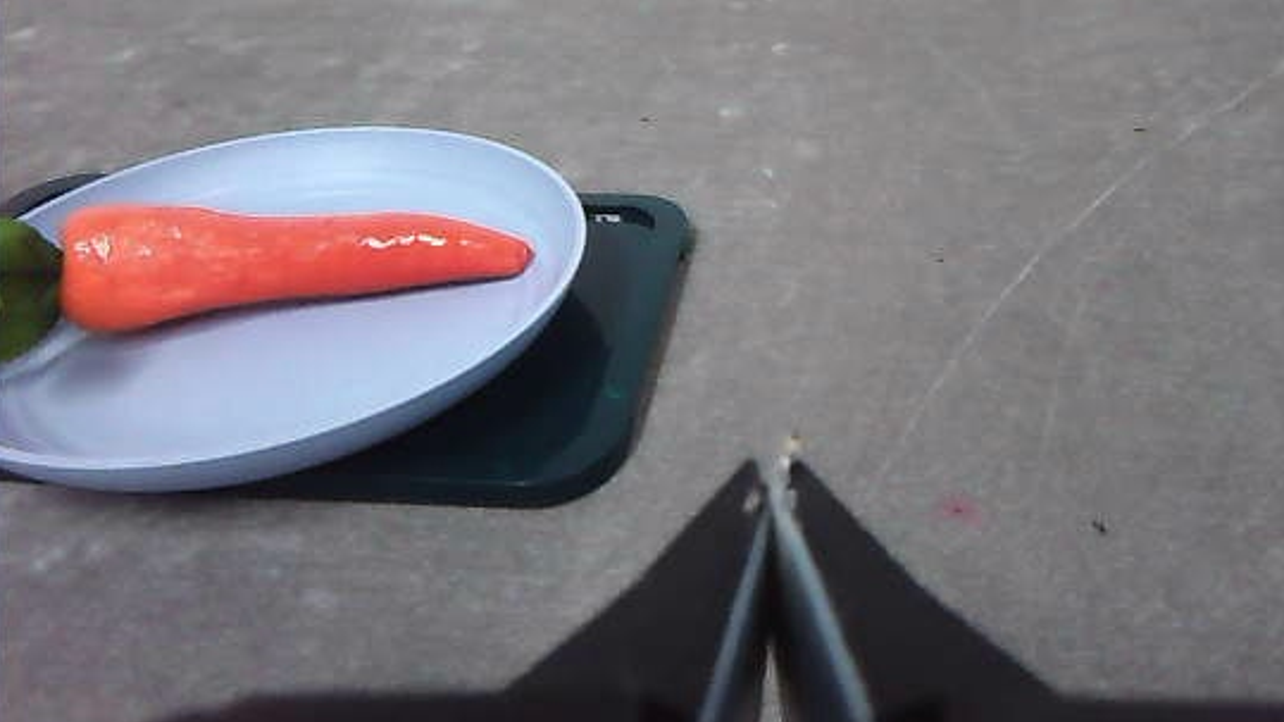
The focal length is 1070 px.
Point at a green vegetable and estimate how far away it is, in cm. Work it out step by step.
Location: (25, 260)
Edges: (26, 225), (26, 351)
Apparent span = 351 - 225 = 126 px
Actual span: about 3.8 cm
Distance = focal length * actual span / apparent span = 1070 * 3.8 / 126 = 32.3 cm
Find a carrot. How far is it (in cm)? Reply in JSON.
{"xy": [146, 265], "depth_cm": 32.4}
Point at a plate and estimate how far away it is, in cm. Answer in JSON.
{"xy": [253, 391], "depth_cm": 32.0}
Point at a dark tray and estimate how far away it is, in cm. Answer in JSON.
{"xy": [549, 427], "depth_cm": 30.9}
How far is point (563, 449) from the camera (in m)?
0.302
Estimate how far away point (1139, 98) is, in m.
0.514
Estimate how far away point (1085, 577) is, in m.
0.271
